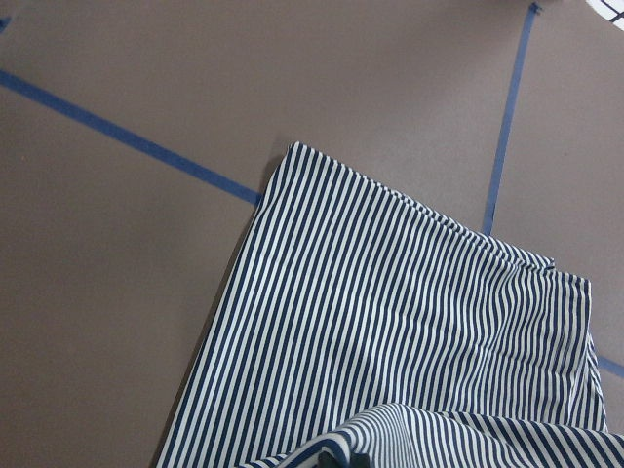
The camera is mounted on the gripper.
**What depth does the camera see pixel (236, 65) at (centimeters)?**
About 36.1 cm from the camera.

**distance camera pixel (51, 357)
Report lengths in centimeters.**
That's 26.8 cm.

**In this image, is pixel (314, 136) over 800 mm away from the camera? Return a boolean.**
false

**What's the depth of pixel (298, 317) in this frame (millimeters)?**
The depth is 318 mm.

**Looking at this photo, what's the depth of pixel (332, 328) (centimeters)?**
32.3 cm from the camera.

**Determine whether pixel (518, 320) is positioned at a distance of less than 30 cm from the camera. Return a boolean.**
false

